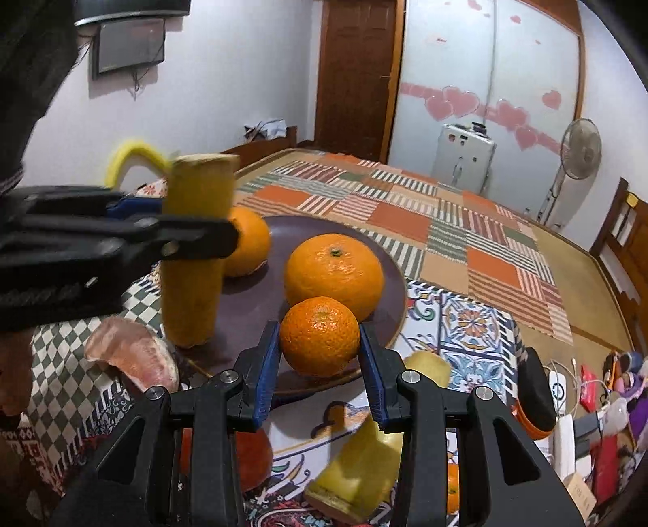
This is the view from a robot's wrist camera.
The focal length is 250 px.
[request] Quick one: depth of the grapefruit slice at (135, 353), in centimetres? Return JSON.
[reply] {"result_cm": 12.7}
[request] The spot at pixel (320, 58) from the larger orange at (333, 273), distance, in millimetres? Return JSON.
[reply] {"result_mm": 2910}
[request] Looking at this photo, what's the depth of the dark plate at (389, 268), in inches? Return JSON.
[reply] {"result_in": 8.2}
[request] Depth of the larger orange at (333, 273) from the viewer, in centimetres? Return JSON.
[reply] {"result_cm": 14.8}
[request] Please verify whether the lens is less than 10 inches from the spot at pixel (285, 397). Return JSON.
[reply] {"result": true}
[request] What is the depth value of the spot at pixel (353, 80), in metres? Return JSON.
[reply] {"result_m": 2.018}
